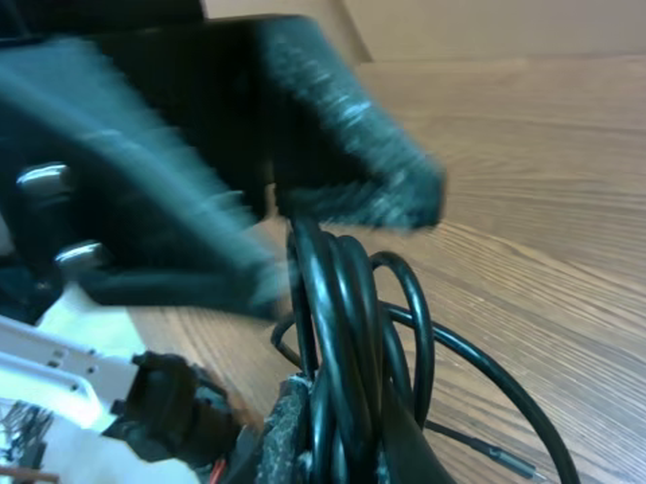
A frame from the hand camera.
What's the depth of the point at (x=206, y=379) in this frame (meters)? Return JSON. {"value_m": 0.585}
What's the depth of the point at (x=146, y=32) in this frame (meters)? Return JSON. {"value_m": 0.114}
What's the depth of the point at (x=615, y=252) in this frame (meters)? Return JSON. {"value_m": 0.426}
